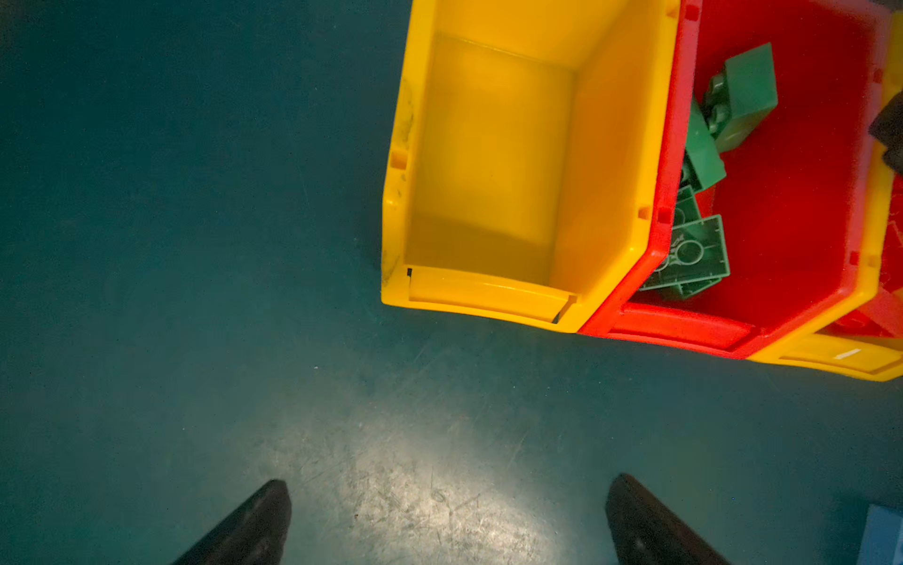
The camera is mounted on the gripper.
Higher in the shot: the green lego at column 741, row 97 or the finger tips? The green lego at column 741, row 97 is higher in the shot.
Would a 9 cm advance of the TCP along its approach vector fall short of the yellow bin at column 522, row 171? Yes.
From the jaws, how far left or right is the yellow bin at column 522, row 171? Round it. Roughly 5 cm to the right for the yellow bin at column 522, row 171.
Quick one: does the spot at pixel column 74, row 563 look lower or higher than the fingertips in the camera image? In the camera image, the spot at pixel column 74, row 563 appears lower than the fingertips.
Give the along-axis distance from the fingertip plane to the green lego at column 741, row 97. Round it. 15 cm from the fingertips.
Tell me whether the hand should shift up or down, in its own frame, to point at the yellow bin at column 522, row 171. To aim directly at the yellow bin at column 522, row 171, the end effector must shift, in its own frame, up.
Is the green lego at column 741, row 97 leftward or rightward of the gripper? My answer: right.
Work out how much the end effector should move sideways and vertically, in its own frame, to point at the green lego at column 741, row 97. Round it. To center the green lego at column 741, row 97 on the tool axis, the gripper moves 17 cm to the right and 10 cm up.
